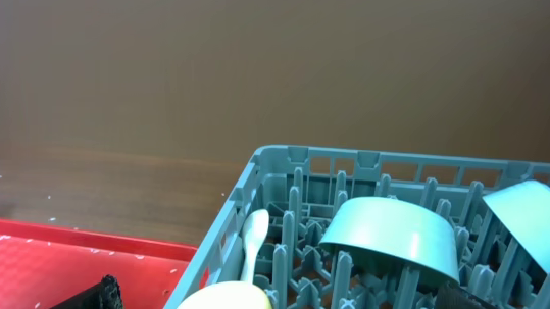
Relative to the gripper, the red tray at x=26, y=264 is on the left.
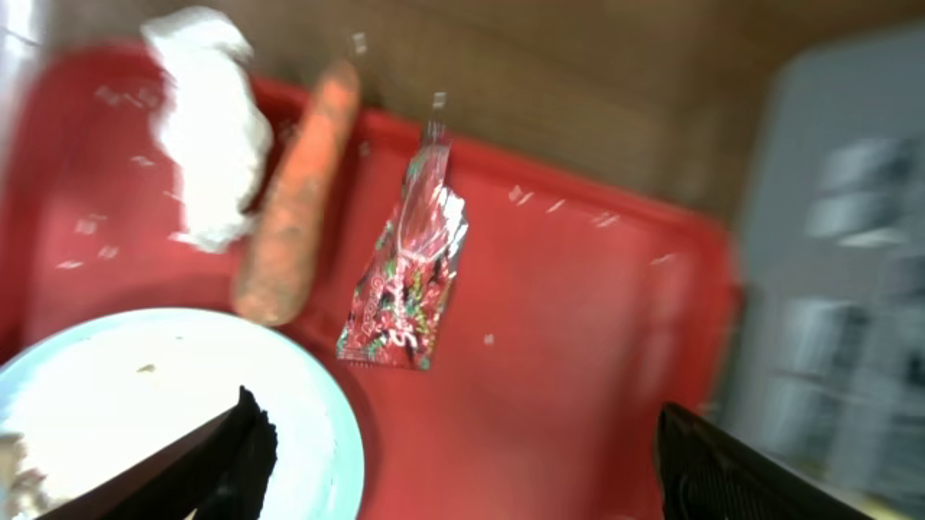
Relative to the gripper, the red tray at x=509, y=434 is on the right.
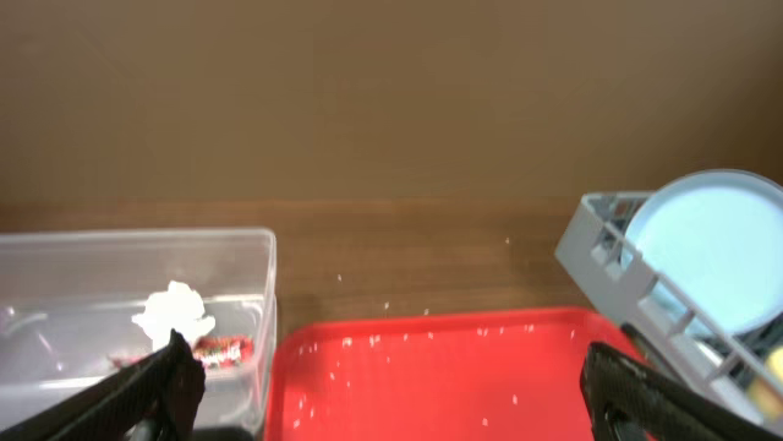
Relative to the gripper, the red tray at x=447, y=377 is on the right.
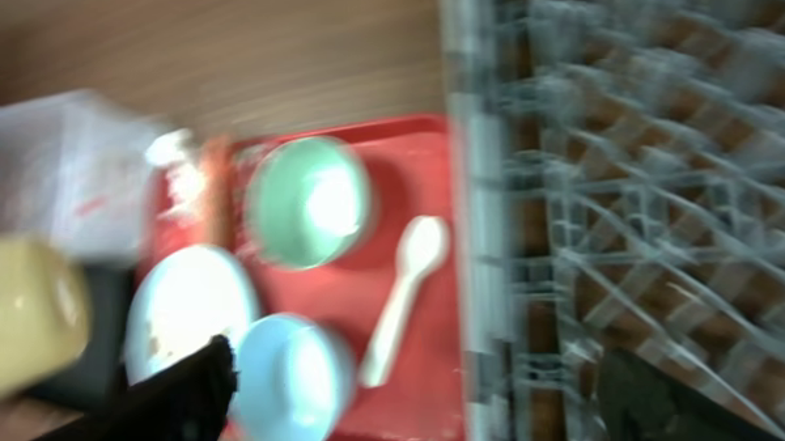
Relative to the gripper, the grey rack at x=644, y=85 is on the right.
